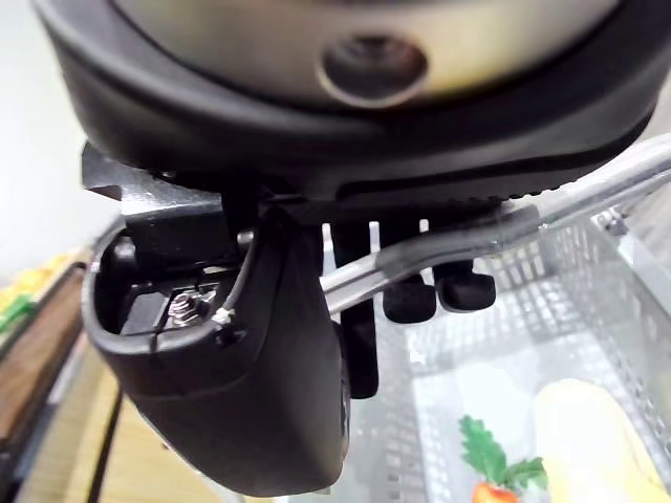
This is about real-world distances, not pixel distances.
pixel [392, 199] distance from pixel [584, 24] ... 0.040 m.
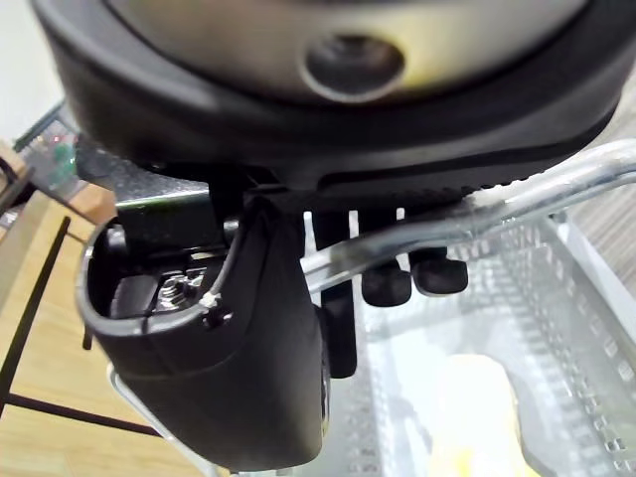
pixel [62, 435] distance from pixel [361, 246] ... 0.485 m.
